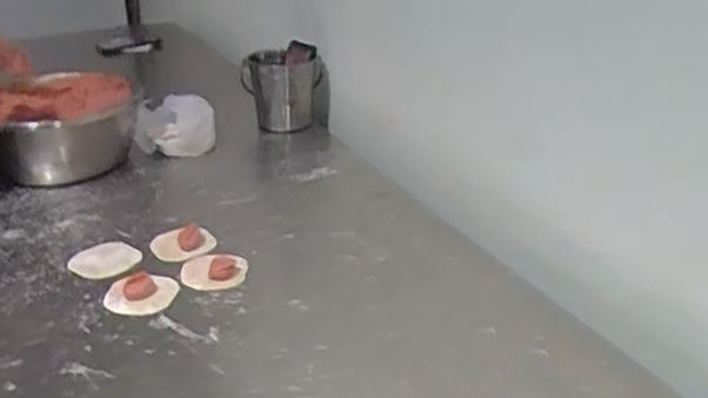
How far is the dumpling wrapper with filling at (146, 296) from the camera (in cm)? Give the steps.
Opposite edges: (106, 291), (176, 295)
True span: about 8.5 cm
Span in the image = sqrt((176 - 106)^2 + (295 - 291)^2) = 70 px
Focal length: about 720 px
Depth = focal length * true span / span in the image = 720 * 8.5 / 70 = 87.4 cm
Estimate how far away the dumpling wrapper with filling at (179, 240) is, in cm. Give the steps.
Opposite edges: (153, 254), (211, 233)
True span: about 8.5 cm
Span in the image = sqrt((211 - 153)^2 + (254 - 233)^2) = 62 px
Depth = focal length * true span / span in the image = 720 * 8.5 / 62 = 98.7 cm
